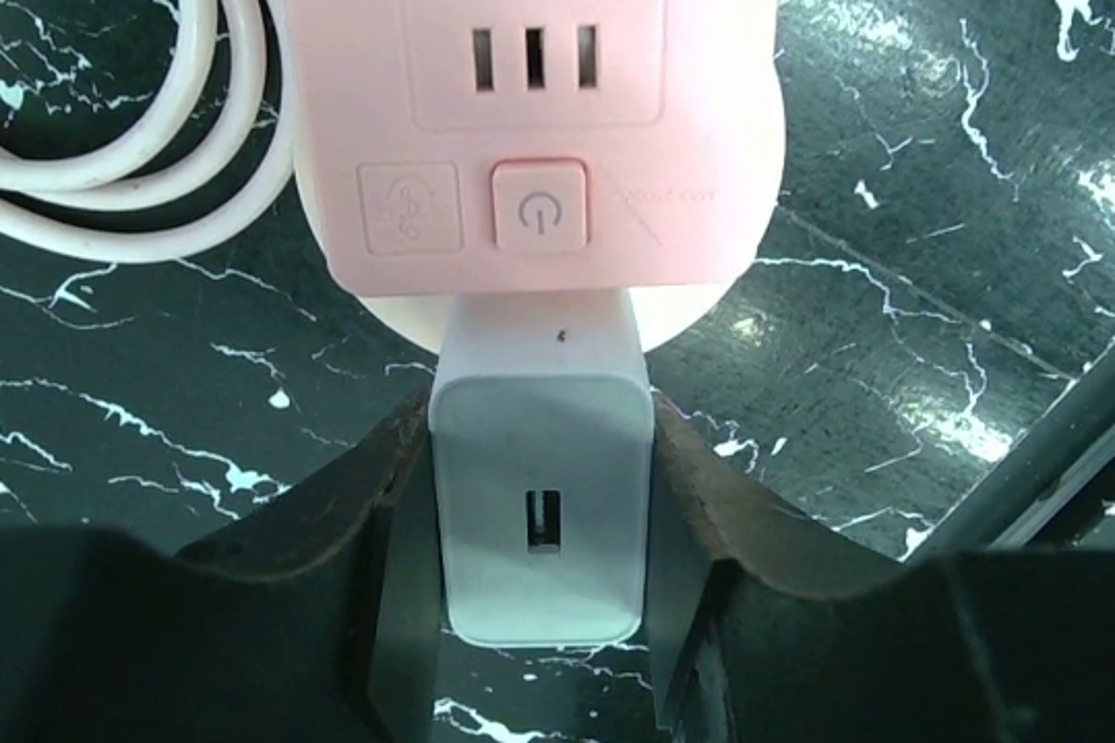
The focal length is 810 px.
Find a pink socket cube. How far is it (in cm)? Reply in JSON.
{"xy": [528, 19], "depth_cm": 9.5}
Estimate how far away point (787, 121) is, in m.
0.19
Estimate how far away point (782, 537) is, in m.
0.08
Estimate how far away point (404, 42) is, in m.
0.10
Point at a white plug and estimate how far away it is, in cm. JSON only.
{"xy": [534, 503], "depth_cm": 11.8}
